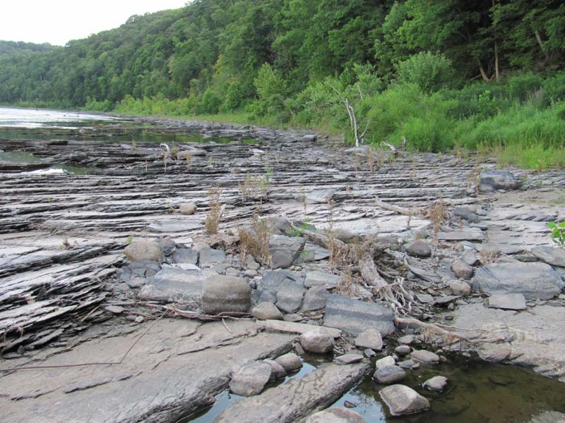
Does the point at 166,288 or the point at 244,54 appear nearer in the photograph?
the point at 166,288

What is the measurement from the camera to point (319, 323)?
4.10m

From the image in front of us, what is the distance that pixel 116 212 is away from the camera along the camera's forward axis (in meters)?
7.52

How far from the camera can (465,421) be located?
2.92 m

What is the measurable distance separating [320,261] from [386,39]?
94.5ft

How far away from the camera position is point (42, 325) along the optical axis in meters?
3.73

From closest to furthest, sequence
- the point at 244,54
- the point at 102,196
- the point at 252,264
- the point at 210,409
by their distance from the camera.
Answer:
the point at 210,409
the point at 252,264
the point at 102,196
the point at 244,54

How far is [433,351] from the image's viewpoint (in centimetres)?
377

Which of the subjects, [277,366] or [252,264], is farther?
[252,264]

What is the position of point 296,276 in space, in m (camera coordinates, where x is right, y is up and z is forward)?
(0.14, -0.68, 4.75)

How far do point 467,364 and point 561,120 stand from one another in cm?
1216

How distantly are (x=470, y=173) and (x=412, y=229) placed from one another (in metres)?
5.21

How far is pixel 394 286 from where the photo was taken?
183 inches

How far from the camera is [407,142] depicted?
54.6ft

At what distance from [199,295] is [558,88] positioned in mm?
17164

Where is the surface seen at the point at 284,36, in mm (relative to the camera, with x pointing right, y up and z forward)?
(254, 18061, 46500)

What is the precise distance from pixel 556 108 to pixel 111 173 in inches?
534

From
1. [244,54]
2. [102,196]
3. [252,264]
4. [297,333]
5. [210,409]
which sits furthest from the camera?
[244,54]

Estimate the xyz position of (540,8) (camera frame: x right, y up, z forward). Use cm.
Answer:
(1167, 918, 2042)

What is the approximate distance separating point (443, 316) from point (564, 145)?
10.7 metres

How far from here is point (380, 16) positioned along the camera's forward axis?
34219 millimetres

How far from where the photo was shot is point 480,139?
1521 centimetres

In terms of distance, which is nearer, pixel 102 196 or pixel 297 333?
pixel 297 333
